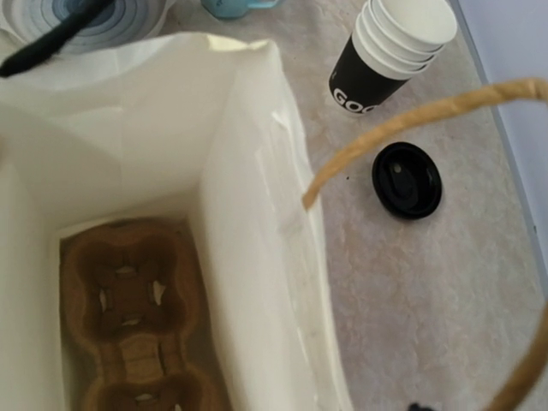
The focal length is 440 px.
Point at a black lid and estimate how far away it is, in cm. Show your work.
Location: (406, 175)
Opposite edges: (388, 145), (424, 216)
Span in pixels = √((424 − 388)² + (216 − 145)²) = 80 px
Physical span ≈ 8.9 cm
Distance = focal length × physical span / span in pixels = 440 × 8.9 / 80 = 49.0 cm
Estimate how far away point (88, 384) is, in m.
0.302
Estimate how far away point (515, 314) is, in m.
0.481
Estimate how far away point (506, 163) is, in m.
0.566
